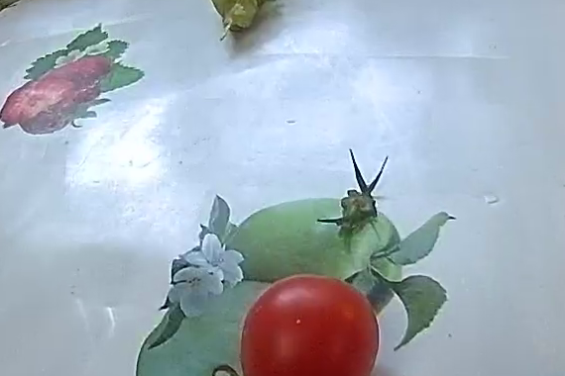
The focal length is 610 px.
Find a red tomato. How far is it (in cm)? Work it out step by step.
Position in the image: (309, 347)
Edges: (242, 330), (372, 373)
Apparent span = sqrt((372 - 242)^2 + (373 - 330)^2) = 137 px
Physical span ≈ 3.0 cm
Distance from the camera = focal length * physical span / apparent span = 610 * 3.0 / 137 = 13.4 cm
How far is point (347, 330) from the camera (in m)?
0.130
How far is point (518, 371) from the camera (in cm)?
14.1
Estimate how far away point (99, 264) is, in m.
0.190
